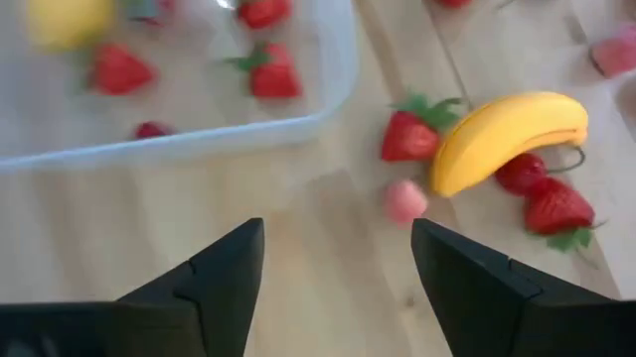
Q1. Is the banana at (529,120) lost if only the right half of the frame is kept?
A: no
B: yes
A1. A: no

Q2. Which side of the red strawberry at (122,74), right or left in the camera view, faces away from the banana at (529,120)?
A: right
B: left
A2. B: left

